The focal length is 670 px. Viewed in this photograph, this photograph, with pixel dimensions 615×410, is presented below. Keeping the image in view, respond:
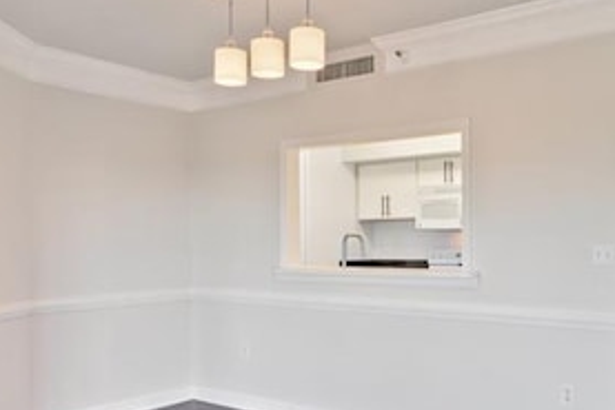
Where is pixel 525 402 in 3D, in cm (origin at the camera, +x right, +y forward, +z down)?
(126, 372, 114)

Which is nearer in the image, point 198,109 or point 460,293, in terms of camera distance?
point 460,293

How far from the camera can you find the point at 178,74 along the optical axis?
5301 millimetres

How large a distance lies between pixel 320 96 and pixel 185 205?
1.55 metres

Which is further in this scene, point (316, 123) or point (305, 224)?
point (305, 224)

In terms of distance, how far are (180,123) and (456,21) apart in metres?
2.56

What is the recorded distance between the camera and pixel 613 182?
3458 mm

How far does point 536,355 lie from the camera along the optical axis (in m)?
3.70

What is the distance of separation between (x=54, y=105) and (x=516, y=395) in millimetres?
3587

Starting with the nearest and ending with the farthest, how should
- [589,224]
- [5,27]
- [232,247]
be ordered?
[589,224] < [5,27] < [232,247]

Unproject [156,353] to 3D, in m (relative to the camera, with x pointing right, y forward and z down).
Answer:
(-1.16, 5.32, 1.17)

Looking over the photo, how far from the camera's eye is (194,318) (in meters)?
5.56

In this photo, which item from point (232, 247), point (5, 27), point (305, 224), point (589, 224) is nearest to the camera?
point (589, 224)

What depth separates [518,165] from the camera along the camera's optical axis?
3.82m

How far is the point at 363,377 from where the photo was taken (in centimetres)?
448

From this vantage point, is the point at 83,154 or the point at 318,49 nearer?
the point at 318,49

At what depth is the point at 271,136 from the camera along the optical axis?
16.8ft

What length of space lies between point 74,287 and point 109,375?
716mm

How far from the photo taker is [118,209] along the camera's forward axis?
516 centimetres

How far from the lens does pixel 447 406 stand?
4.05 m

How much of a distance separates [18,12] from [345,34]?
6.14 feet

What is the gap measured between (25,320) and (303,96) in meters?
2.40

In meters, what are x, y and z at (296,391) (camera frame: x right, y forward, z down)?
(-0.07, 4.86, 1.37)
